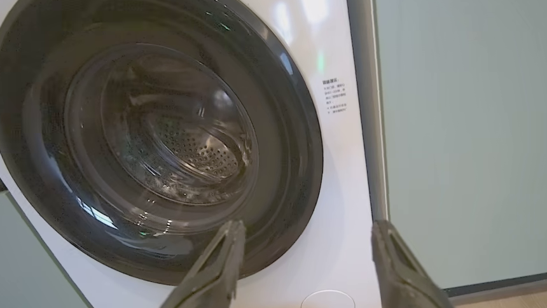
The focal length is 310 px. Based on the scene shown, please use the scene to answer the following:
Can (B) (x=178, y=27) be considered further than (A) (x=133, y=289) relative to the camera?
No

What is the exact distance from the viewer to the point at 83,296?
26.87 inches

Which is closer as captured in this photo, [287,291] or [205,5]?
[205,5]

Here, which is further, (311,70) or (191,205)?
(191,205)

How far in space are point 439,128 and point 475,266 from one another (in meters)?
0.312

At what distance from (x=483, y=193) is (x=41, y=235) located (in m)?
0.809

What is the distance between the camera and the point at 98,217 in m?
0.567

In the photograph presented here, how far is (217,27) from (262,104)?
4.41 inches

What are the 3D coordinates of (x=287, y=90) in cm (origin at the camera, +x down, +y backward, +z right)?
(-8.6, -43.2, 2.0)

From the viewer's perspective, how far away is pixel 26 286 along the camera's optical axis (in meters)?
0.681

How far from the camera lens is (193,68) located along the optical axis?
475 millimetres

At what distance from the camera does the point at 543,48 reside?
1.406ft

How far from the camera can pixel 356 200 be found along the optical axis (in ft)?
1.713

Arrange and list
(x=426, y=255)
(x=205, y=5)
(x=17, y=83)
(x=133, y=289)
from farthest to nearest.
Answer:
1. (x=133, y=289)
2. (x=426, y=255)
3. (x=17, y=83)
4. (x=205, y=5)

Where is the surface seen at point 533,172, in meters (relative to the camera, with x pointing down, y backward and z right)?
(0.029, -0.493, 0.446)

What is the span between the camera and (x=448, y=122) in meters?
0.475

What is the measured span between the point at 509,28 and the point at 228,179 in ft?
1.599

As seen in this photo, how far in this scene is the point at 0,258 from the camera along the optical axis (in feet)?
2.141

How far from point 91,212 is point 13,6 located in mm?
319

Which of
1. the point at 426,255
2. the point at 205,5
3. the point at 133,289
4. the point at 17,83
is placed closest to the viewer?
the point at 205,5

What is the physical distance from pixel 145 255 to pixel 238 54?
1.272ft

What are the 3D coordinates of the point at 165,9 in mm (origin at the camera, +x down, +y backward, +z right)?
(-186, -432, -139)

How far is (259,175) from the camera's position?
0.504 metres
